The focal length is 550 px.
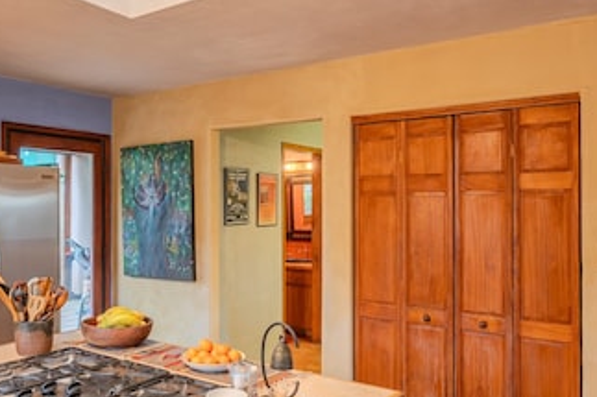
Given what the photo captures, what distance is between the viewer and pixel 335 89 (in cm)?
362

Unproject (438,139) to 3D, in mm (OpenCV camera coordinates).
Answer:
(781, -335, 3303)

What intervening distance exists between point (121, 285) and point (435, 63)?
9.96ft

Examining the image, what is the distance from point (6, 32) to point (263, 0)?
1.43 m

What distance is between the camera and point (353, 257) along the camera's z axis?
354 centimetres

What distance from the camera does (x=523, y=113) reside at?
309cm

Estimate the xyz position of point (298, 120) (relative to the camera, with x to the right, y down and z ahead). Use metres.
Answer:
(-0.02, -0.53, 3.80)

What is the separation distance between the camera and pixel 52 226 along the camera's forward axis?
3380 mm

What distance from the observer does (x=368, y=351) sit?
3485 millimetres

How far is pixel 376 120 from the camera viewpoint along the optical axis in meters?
3.48

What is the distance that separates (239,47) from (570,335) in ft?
7.68

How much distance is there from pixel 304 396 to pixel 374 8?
1844 mm

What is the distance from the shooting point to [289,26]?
2912 millimetres

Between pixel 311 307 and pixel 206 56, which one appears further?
pixel 311 307

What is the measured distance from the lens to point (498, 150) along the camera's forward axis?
3.15 meters

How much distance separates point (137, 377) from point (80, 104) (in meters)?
3.24

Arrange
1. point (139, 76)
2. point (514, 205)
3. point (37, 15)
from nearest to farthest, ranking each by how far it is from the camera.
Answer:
point (37, 15) → point (514, 205) → point (139, 76)

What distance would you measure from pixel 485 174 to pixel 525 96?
0.44 metres

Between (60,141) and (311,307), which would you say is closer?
(60,141)

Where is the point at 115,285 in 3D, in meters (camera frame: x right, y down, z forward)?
(-1.60, 0.75, 4.59)

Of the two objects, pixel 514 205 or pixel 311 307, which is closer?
pixel 514 205

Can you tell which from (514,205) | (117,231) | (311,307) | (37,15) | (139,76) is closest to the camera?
(37,15)

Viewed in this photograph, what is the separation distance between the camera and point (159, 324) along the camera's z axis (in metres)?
4.38
